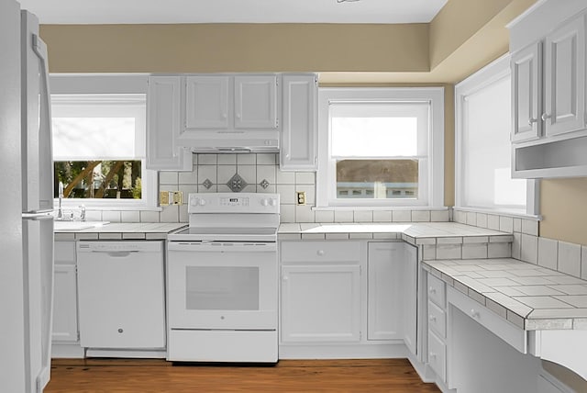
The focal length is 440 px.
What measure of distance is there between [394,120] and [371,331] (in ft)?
5.79

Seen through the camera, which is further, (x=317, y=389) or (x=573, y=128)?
(x=317, y=389)

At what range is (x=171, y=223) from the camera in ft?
12.0

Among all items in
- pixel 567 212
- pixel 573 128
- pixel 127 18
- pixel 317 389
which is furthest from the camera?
pixel 127 18

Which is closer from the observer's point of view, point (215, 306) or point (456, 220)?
point (215, 306)

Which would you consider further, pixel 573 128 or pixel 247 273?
pixel 247 273

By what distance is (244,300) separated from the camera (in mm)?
2994

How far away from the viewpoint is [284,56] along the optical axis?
3322 mm

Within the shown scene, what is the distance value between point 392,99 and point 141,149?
7.08 feet

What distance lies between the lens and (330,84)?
3.67m

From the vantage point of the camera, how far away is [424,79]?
11.6ft

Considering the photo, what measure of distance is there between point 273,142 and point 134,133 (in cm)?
131

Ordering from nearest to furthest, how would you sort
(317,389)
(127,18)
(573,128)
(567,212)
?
(573,128) < (567,212) < (317,389) < (127,18)

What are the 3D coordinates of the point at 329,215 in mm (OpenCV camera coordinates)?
(305, 158, 3695)

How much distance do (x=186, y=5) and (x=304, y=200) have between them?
172cm

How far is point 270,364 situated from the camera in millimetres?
3037

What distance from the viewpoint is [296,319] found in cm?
305

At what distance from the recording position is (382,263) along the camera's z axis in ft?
10.1

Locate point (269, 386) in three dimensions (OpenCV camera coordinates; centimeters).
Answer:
(-15, 118, 275)

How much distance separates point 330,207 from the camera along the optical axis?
12.2ft

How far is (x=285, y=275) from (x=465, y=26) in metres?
1.95

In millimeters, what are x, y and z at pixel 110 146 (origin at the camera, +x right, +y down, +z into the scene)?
(-1565, -427, 3760)

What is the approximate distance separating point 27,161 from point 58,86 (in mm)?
2676
